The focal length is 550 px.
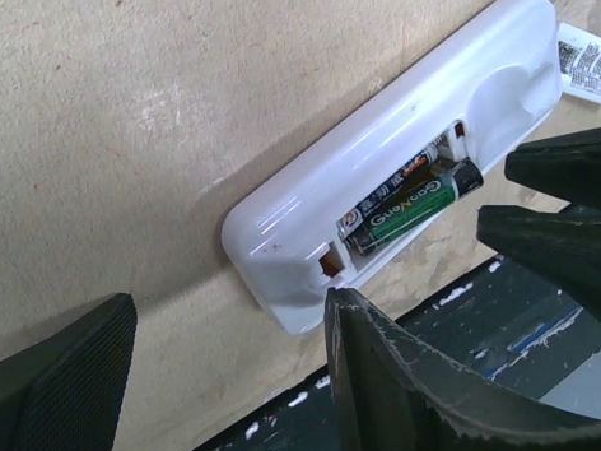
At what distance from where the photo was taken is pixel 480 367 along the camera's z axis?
0.269 meters

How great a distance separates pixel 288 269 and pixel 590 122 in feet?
0.578

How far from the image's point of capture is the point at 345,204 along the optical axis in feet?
0.508

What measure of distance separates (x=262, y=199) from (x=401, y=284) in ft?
0.299

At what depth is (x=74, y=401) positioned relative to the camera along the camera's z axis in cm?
9.1

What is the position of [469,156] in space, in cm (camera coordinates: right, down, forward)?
(5.2, -2.2, 17.3)

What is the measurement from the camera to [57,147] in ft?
0.400

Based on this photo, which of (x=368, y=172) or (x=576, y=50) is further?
(x=576, y=50)

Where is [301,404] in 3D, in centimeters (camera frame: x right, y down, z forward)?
(0.0, 6.6, 20.5)

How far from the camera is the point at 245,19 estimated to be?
0.136 meters

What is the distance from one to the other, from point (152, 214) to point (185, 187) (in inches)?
0.44

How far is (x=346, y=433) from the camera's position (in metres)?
0.123

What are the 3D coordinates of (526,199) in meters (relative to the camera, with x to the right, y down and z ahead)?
(0.098, -0.012, 0.244)

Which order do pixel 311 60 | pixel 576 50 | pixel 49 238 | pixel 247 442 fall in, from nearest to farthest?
1. pixel 49 238
2. pixel 311 60
3. pixel 247 442
4. pixel 576 50

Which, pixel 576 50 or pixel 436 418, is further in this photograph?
pixel 576 50

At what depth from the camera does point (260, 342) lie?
184 millimetres

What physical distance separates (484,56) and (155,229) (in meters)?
0.111

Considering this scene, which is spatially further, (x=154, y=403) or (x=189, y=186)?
(x=154, y=403)

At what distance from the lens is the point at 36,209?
12.4cm

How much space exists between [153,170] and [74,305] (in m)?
0.041

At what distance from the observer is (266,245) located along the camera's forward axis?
14.4 cm

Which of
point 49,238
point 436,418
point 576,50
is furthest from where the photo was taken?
point 576,50

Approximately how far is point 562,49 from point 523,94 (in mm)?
52
